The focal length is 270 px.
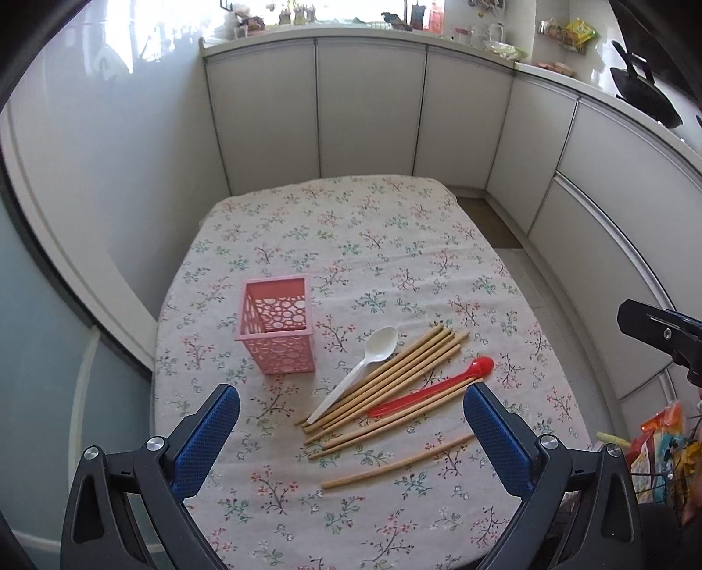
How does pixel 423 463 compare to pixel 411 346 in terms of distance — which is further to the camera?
pixel 411 346

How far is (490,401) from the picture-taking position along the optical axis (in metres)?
0.089

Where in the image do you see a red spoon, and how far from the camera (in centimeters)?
(432, 387), 32.4 centimeters

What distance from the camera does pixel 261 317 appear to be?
33.6 cm

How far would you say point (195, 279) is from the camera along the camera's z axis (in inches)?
16.43

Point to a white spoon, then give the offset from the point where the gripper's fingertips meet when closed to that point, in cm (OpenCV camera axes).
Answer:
(358, 371), offset (0.7, 4.2, 19.2)

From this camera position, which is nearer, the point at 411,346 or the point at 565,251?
the point at 411,346

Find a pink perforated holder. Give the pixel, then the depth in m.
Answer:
(277, 324), 0.355 m

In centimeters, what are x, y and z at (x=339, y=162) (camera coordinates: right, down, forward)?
(-5.3, -60.2, 100.2)

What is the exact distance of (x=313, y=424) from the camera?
0.290 meters

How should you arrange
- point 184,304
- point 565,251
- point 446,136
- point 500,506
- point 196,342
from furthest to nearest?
point 446,136, point 565,251, point 184,304, point 196,342, point 500,506

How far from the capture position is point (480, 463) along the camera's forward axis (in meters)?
0.263

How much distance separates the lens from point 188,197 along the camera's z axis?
66.1 cm

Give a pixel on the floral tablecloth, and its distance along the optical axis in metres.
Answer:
(351, 228), 0.518 metres

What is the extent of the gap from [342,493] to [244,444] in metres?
0.126

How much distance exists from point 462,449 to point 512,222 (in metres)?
1.130

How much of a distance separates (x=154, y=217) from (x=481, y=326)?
0.720m

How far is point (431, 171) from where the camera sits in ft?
3.531

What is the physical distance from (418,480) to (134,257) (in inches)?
24.92

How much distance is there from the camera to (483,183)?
1135 mm

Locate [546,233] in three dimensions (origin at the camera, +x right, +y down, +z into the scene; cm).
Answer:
(73.9, -28.4, 81.1)
